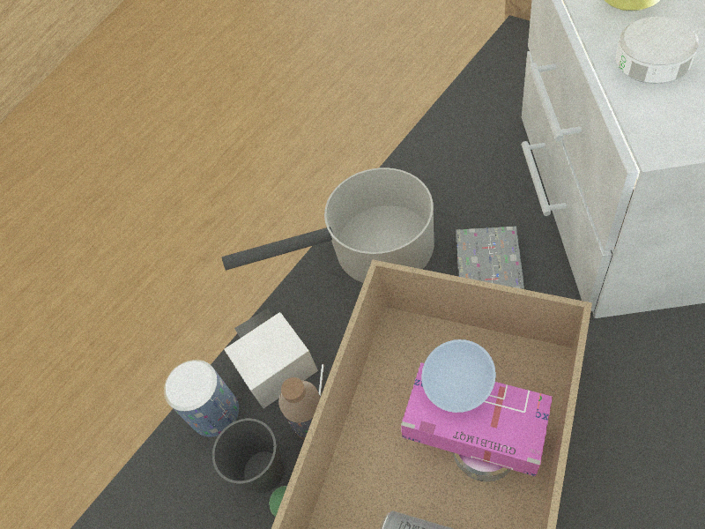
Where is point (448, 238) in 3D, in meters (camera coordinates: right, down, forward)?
(0.160, -0.043, 1.068)

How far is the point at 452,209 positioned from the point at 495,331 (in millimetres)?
244

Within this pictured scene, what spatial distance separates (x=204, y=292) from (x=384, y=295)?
139.4cm

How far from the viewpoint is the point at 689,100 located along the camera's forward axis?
73.3cm

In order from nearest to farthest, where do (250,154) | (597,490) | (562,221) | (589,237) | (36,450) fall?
(597,490) < (589,237) < (562,221) < (36,450) < (250,154)

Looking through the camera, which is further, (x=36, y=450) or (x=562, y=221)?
(x=36, y=450)

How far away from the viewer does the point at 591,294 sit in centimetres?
90.9

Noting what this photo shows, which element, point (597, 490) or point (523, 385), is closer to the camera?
point (597, 490)

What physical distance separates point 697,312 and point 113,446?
169.2cm

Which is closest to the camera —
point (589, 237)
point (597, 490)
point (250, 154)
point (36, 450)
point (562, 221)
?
point (597, 490)

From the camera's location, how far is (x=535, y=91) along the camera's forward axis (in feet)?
3.448

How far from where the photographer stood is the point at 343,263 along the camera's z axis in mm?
1037

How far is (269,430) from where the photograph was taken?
32.63 inches

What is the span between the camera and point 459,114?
4.015 ft

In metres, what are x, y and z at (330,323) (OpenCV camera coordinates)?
(-0.034, 0.092, 1.012)

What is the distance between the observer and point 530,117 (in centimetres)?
111.0

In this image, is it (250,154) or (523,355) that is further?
(250,154)

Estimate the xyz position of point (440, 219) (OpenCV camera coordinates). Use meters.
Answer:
(0.148, -0.075, 1.092)

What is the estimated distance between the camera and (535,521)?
80.6 centimetres

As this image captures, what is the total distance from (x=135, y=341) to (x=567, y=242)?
1623mm

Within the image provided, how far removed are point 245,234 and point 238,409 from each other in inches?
58.31

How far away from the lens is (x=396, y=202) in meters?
1.109

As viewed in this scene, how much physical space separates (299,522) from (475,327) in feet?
1.233
